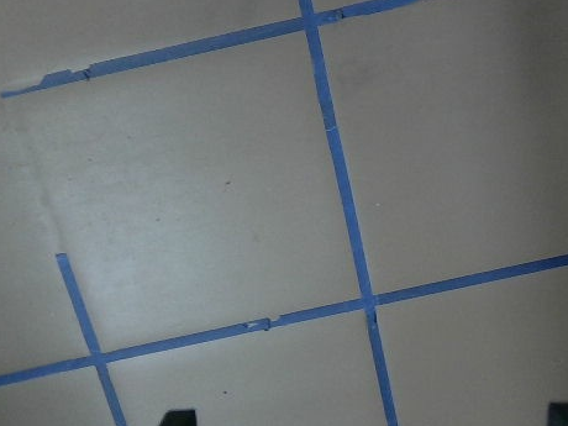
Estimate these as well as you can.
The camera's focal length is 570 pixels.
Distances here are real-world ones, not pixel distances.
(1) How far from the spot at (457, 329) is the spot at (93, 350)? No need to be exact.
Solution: 32 cm
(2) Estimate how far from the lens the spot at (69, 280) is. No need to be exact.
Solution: 50 cm
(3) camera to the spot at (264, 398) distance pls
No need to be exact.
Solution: 53 cm
